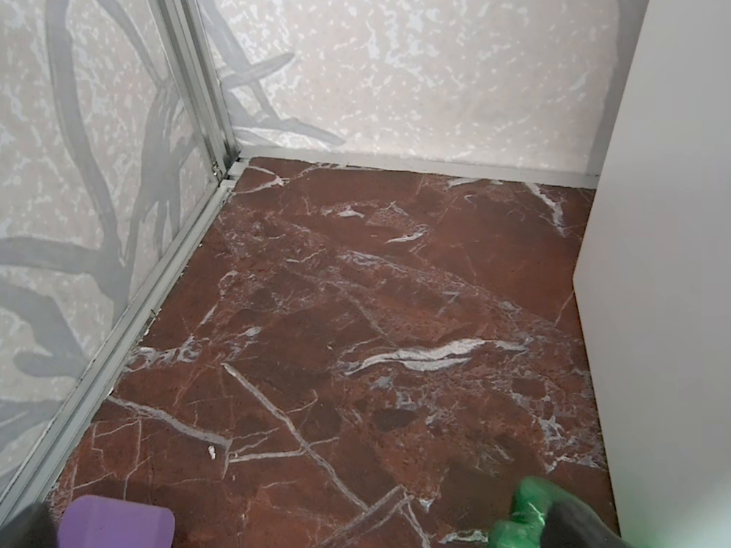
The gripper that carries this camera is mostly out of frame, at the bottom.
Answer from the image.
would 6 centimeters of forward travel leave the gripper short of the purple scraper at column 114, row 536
yes
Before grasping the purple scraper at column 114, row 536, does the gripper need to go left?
yes
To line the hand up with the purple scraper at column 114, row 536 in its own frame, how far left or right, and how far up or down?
left by 10.3 centimeters, down by 17.3 centimeters
